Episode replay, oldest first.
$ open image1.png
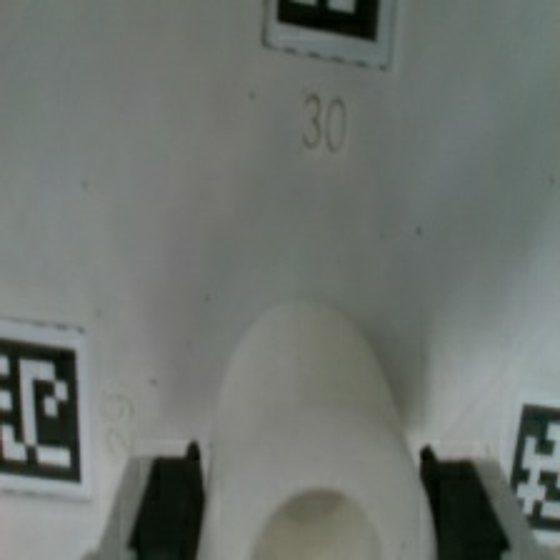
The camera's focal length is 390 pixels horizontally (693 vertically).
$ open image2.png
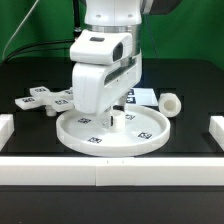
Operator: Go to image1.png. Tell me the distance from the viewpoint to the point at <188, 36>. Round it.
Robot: approximately 0.08 m
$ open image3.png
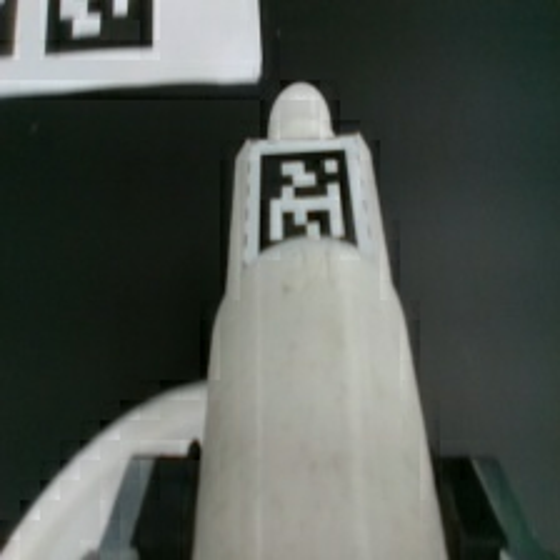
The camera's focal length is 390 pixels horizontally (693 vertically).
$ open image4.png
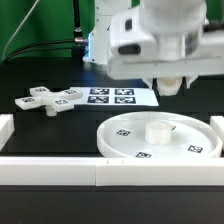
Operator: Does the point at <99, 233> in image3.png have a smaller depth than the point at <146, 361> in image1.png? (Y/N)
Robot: N
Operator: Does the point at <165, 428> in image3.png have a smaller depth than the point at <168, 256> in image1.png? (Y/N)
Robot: N
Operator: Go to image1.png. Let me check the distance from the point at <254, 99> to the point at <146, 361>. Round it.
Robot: approximately 0.04 m
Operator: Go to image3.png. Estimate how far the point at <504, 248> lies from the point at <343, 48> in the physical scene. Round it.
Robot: approximately 0.09 m
